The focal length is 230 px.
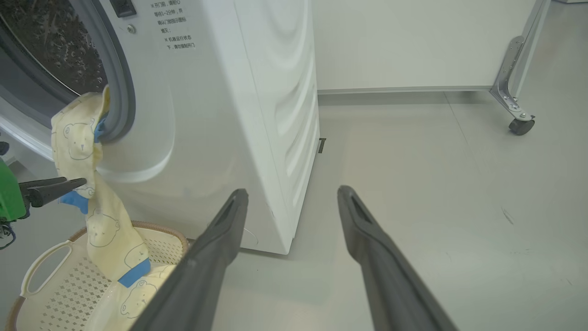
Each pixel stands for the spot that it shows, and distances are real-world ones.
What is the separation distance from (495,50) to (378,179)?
54.5 cm

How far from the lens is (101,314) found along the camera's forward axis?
1.444ft

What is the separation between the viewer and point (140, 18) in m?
0.21

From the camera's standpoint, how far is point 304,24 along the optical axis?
17.87 inches

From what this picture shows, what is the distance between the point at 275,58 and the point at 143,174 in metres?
0.29

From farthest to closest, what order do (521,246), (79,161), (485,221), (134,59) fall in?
(485,221)
(521,246)
(79,161)
(134,59)

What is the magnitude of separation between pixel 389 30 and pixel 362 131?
0.30 m

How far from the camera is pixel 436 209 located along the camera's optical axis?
1.675ft

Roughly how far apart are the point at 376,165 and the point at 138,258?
0.60m

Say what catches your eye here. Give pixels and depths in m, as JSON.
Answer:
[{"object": "perforated steel drum", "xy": [50, 41], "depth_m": 0.404}, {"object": "big white front-loading washing machine", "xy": [220, 115], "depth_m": 0.242}]

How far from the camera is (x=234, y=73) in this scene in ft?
0.73

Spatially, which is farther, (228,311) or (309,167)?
(309,167)

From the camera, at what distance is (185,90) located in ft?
0.76

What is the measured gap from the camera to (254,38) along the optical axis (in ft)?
0.83

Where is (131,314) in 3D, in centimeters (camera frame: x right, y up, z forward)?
(-29.2, -27.1, 39.8)

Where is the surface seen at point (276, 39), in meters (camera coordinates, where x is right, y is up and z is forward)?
(-0.023, 0.175, 0.315)

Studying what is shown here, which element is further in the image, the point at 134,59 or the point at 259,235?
the point at 259,235

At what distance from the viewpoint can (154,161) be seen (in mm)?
358
